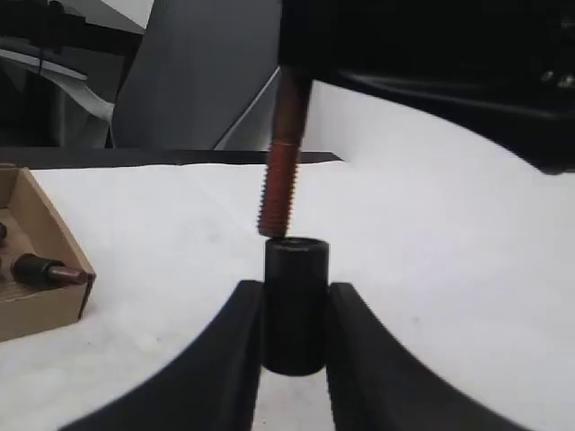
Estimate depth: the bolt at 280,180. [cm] 11.6
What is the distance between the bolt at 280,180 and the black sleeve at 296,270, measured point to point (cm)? 2.4
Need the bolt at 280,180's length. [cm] 4.2
